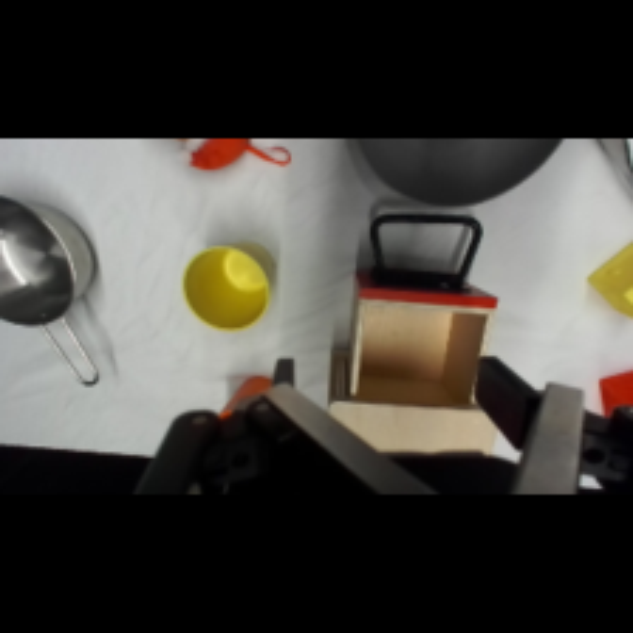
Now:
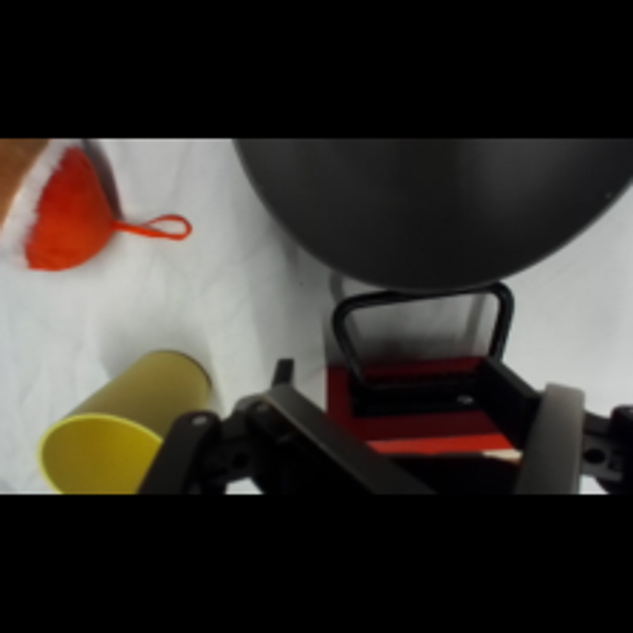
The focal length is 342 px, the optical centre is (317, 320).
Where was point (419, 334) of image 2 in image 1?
[421, 257]
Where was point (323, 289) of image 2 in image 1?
[364, 215]
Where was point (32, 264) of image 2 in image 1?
[192, 162]
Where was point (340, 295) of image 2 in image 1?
[375, 216]
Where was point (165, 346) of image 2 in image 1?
[251, 238]
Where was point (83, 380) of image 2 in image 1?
[188, 254]
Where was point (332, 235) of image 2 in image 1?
[384, 168]
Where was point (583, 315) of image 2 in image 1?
[527, 260]
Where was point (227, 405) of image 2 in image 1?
[282, 290]
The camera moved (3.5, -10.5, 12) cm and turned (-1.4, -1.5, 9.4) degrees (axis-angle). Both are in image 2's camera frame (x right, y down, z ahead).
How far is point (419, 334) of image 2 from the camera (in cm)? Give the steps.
In image 1: (421, 257)
Lens distortion: small
Corrected for the turn = (421, 257) rotated by (1.4, 1.5, -9.4) degrees = (419, 231)
Shift in y = 231 - 334 = -103 px
Pixels from centre = 231 - 320 = -89 px
Depth = (focal length * move down - pixels from centre * move ahead) / shift = (342 * (-10.5) - (-89) * 12) / (-103) = (-3591 - (-1068)) / (-103) = -2523 / (-103) = 24.5 cm
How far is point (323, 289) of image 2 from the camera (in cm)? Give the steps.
In image 1: (364, 215)
Lens distortion: small
Corrected for the turn = (364, 215) rotated by (1.4, 1.5, -9.4) degrees = (355, 198)
Shift in y = 198 - 289 = -91 px
Pixels from centre = 198 - 320 = -122 px
Depth = (focal length * move down - pixels from centre * move ahead) / shift = (342 * (-10.5) - (-122) * 12) / (-91) = (-3591 - (-1464)) / (-91) = -2127 / (-91) = 23.4 cm
